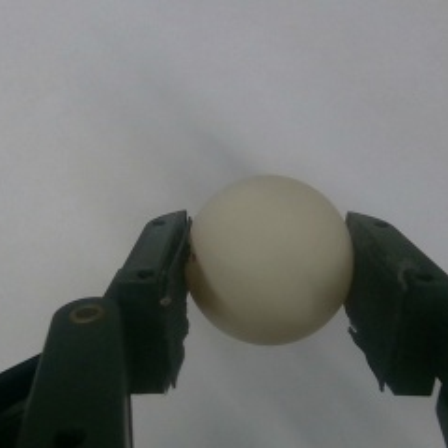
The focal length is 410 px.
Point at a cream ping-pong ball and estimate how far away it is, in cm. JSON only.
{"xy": [267, 269], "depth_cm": 8.7}
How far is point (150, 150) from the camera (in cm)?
23.4
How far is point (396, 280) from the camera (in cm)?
7.5
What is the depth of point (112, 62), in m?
0.249
